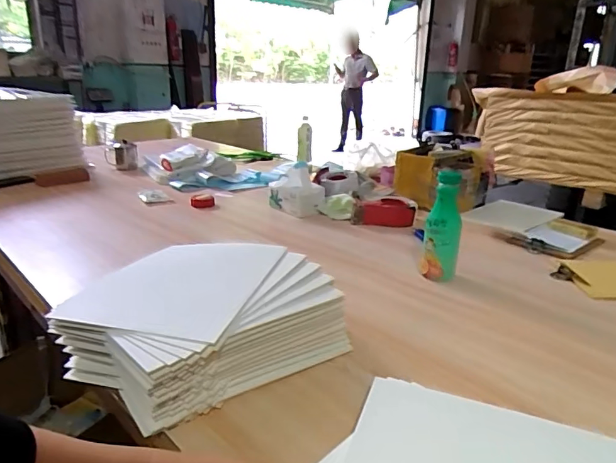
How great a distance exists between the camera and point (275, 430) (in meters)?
0.513

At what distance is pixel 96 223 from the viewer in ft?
3.894

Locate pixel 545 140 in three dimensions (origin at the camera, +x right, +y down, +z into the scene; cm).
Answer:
(113.4, -43.6, 224.3)

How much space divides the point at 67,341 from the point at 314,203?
31.14 inches

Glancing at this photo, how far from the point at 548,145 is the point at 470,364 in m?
1.942

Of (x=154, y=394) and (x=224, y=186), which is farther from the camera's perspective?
(x=224, y=186)

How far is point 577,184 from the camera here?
219.5cm

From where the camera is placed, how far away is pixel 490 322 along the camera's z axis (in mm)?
755

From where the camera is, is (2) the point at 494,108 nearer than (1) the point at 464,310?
No

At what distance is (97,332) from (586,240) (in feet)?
3.459

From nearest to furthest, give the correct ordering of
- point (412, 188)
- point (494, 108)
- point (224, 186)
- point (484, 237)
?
1. point (484, 237)
2. point (412, 188)
3. point (224, 186)
4. point (494, 108)

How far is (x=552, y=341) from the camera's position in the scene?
27.65 inches

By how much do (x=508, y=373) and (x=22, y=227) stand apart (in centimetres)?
110.9

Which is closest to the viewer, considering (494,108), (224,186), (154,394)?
(154,394)

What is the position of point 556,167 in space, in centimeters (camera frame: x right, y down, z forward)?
(118.4, -30.3, 223.5)

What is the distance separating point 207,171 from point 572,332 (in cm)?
120.6

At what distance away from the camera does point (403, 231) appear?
1175 mm

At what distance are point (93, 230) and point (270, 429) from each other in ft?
2.724

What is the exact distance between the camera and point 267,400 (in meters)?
0.564

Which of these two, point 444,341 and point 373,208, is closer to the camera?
point 444,341

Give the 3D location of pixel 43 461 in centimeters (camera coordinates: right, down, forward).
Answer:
(-17.0, 14.7, 29.7)

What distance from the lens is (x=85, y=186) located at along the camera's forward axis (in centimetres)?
148.0

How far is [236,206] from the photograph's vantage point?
4.364 feet
